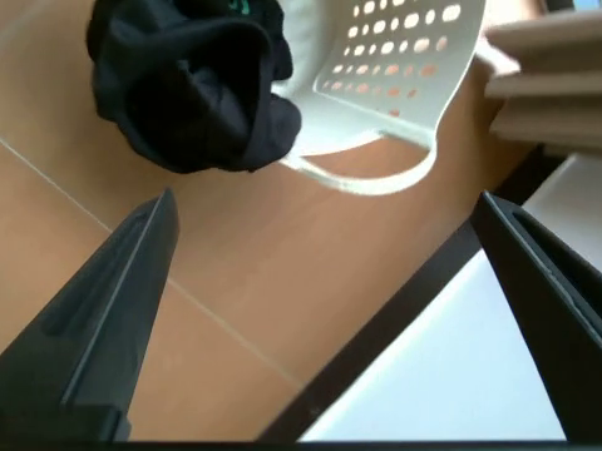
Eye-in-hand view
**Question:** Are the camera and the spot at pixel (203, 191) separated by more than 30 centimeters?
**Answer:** yes

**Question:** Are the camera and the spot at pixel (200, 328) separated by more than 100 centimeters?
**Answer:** no

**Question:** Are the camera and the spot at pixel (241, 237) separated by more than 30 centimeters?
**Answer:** yes

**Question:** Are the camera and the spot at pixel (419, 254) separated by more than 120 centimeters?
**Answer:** no

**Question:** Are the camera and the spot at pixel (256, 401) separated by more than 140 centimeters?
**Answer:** no

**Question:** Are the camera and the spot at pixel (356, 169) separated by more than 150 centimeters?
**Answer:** no

